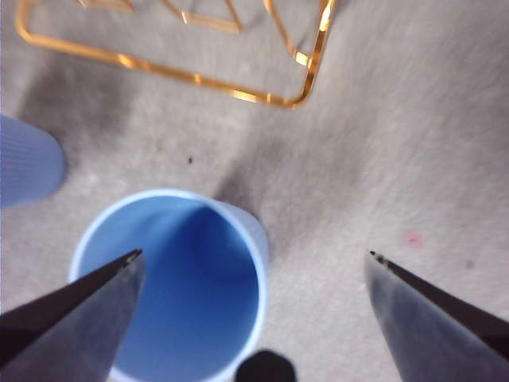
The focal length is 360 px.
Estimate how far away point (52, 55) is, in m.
0.27
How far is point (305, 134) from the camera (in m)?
0.24
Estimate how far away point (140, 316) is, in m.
0.17
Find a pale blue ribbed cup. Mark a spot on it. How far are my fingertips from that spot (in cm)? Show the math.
Where the fingertips would meet: pixel (263, 275), depth ≈ 12.3 cm
Pale blue ribbed cup: pixel (33, 158), depth ≈ 23.4 cm
Forward = object depth − fingertip depth = 23.4 − 12.3 = 11.1 cm
Right of the fingertips ≈ -14.9 cm
Down from the fingertips ≈ -5.0 cm
Total distance = √(forward² + right² + down²) = √(11.1² + (-14.9)² + (-5.0)²) = 19.2 cm
